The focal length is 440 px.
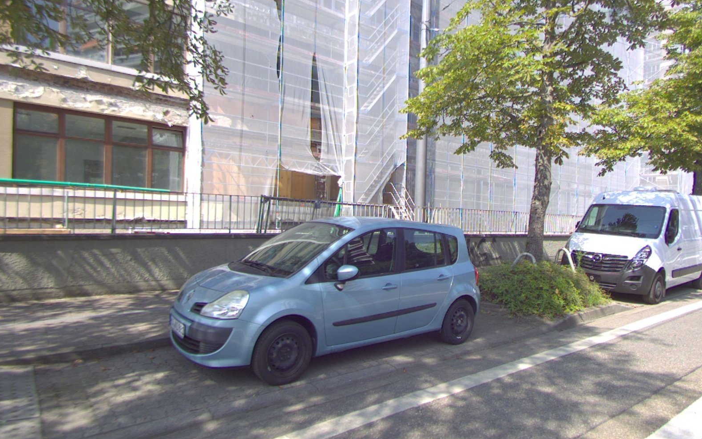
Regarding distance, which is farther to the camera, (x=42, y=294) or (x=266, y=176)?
(x=266, y=176)

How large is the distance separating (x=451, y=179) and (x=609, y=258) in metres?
15.6

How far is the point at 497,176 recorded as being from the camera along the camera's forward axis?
85.9 feet

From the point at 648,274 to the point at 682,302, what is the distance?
3.42ft

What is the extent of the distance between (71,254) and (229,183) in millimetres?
9412

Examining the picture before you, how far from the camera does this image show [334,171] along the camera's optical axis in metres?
19.1

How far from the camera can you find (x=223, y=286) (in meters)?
4.39

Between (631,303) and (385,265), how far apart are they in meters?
6.32

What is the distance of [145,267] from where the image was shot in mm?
7813

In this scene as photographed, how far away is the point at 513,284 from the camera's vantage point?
7.76 m

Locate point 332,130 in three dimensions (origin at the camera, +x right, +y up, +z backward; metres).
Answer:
(-0.80, 3.68, -18.97)

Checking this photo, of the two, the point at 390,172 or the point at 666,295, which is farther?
the point at 390,172

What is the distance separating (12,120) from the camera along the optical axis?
16.2 meters

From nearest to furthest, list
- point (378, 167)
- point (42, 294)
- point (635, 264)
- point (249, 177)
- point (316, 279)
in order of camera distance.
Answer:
point (316, 279) → point (42, 294) → point (635, 264) → point (249, 177) → point (378, 167)

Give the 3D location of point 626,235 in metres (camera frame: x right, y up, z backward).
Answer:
(6.08, -0.34, -9.49)

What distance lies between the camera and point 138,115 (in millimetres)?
16019

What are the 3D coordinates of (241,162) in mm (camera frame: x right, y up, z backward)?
(-4087, 2038, -16668)

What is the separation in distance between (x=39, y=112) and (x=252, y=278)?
576 inches

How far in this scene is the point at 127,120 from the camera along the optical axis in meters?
16.0

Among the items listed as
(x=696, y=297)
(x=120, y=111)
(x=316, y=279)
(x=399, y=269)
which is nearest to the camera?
(x=316, y=279)

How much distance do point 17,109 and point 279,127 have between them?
844 cm

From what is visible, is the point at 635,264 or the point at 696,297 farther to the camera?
the point at 696,297

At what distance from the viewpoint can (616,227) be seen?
9.84 m
